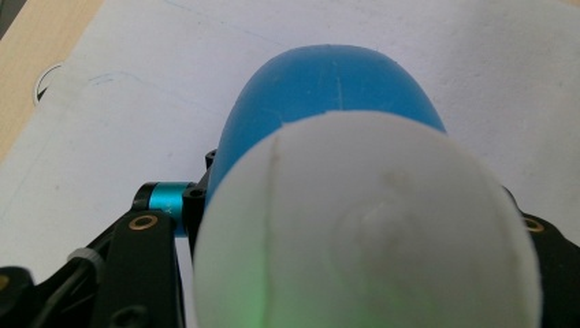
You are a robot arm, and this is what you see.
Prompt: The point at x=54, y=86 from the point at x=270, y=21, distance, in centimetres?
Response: 18.7 centimeters

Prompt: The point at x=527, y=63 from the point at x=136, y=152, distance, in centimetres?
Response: 30.9 centimeters

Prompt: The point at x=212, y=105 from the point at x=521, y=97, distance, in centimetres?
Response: 23.5 centimeters

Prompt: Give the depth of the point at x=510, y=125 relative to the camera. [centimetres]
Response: 21.8 centimeters

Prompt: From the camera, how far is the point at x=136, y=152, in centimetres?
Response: 23.1 centimeters

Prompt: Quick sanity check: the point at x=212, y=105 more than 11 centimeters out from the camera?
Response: yes

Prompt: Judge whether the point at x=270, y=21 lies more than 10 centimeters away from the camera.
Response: yes

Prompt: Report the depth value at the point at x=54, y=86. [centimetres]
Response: 24.4 centimeters

